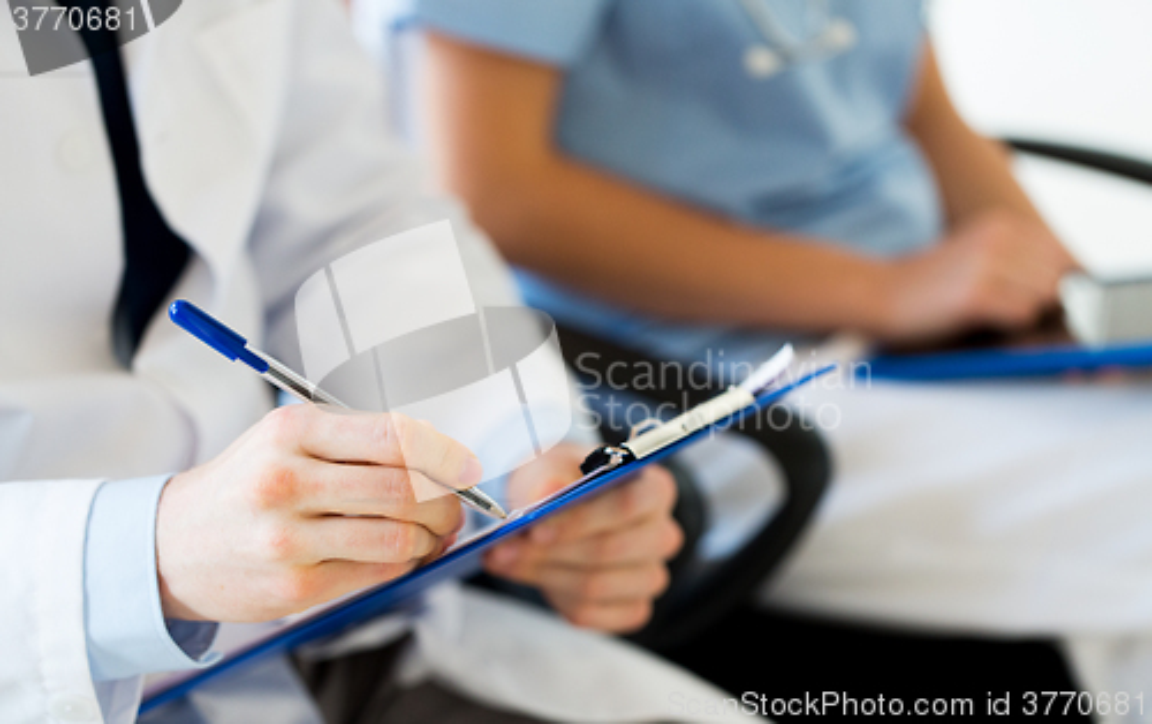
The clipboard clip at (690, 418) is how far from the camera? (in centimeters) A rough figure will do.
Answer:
52
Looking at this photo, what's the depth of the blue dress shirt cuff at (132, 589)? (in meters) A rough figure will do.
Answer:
0.50
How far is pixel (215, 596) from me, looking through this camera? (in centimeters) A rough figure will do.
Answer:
49
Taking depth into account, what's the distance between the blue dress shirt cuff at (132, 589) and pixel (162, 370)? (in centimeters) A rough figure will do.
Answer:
14
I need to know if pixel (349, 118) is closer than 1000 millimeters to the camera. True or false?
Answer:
true
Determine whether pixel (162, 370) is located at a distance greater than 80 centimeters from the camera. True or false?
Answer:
false
